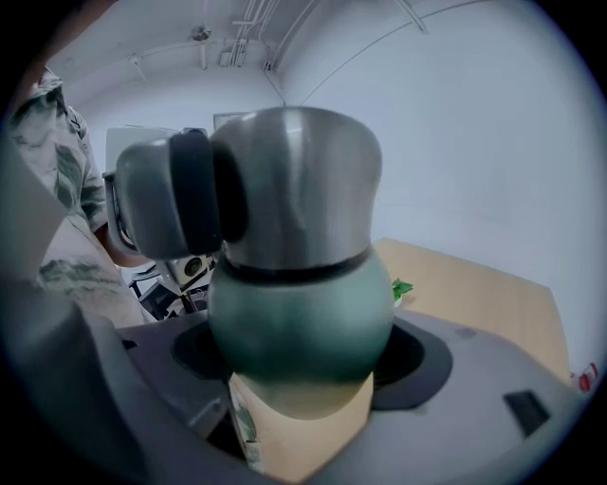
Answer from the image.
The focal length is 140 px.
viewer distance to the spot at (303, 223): 7.8 cm.
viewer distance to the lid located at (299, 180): 7.6 cm.
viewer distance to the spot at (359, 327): 7.8 cm.
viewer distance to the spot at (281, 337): 7.3 cm.
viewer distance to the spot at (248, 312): 7.7 cm.
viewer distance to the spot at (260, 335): 7.4 cm.
